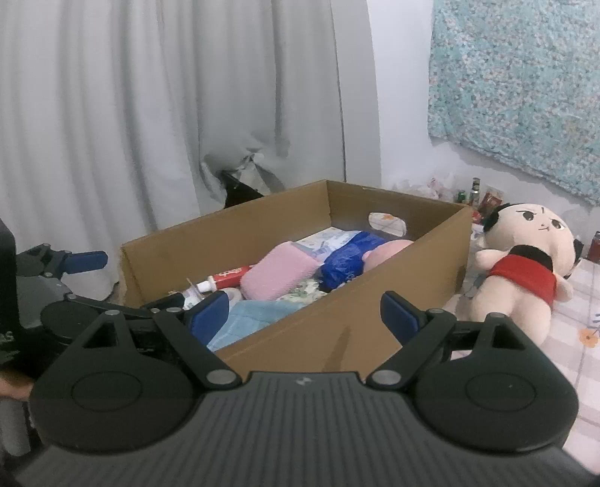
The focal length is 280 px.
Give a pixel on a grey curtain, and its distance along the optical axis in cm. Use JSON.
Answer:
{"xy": [150, 112], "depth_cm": 89.8}

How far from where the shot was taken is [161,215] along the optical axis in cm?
104.0

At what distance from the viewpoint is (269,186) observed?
1.543 meters

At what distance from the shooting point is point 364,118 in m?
1.323

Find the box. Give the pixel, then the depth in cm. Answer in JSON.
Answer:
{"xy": [338, 330], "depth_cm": 21.1}

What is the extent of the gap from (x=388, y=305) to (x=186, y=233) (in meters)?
0.336

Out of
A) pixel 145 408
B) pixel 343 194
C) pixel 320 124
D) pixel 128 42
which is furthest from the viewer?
pixel 320 124

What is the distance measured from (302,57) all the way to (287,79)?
154mm

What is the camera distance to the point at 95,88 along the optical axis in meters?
0.707

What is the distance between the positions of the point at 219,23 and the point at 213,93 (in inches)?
14.46

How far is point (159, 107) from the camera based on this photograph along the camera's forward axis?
0.915 m

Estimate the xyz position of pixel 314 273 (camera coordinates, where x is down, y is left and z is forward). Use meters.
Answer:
(0.052, -0.021, 0.391)

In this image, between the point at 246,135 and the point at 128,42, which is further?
the point at 246,135

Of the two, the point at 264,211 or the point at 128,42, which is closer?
the point at 264,211

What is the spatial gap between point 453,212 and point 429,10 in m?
1.718

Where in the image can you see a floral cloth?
(525, 94)

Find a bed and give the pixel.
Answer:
(585, 300)

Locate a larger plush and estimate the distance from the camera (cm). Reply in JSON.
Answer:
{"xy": [525, 270], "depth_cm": 23.4}

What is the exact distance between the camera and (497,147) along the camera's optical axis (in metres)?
1.256

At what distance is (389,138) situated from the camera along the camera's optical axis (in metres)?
1.343

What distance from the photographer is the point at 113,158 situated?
83.2 centimetres

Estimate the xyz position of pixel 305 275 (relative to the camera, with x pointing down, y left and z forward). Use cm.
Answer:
(5.4, -0.8, 38.2)
